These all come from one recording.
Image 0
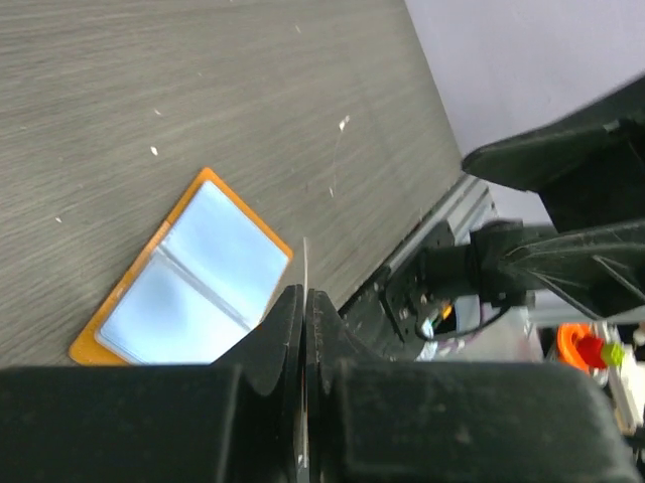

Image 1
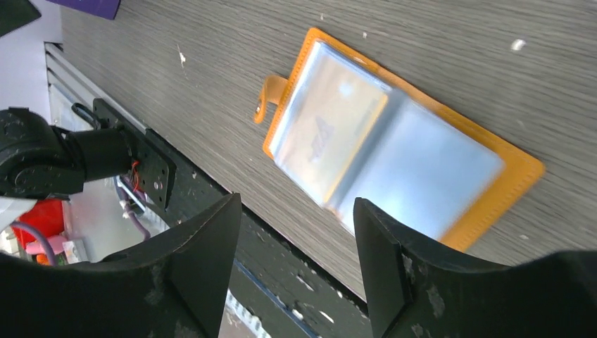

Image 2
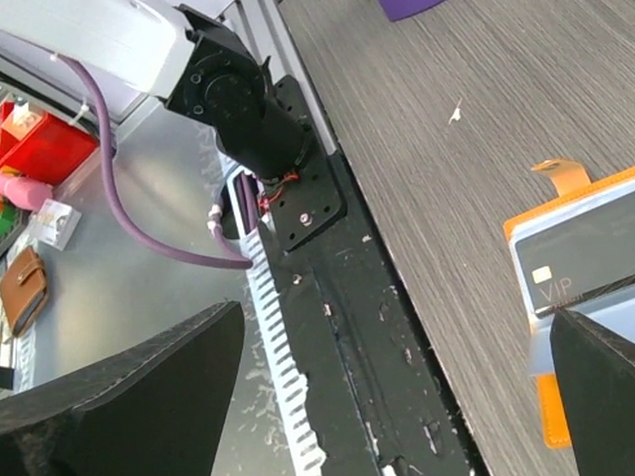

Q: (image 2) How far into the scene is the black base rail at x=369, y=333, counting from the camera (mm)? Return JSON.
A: {"result_mm": 410}
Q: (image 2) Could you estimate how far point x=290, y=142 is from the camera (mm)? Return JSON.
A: {"result_mm": 501}
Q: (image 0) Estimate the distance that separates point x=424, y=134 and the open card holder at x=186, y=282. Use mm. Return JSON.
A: {"result_mm": 448}
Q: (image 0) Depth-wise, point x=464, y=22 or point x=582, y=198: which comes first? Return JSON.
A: {"result": "point x=582, y=198"}
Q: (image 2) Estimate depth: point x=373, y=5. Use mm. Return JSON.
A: {"result_mm": 561}
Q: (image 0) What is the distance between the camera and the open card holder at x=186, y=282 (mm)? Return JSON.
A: {"result_mm": 282}
